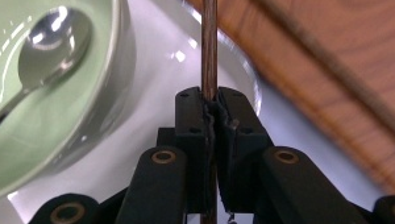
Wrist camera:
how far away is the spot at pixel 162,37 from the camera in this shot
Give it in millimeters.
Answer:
153
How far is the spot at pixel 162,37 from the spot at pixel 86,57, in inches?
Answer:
1.7
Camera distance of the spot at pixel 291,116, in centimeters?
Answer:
13.9
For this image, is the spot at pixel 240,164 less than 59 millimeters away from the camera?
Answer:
No
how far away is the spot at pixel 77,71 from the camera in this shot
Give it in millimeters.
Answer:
148
